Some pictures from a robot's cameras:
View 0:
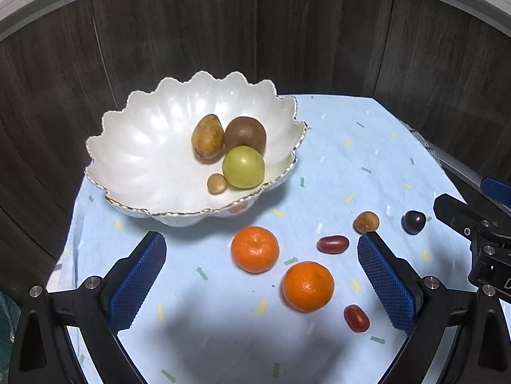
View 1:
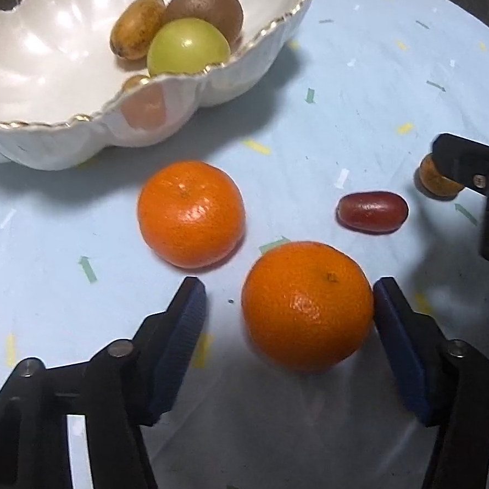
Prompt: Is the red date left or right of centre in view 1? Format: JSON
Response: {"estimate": "right"}

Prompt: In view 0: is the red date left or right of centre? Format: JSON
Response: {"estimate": "right"}

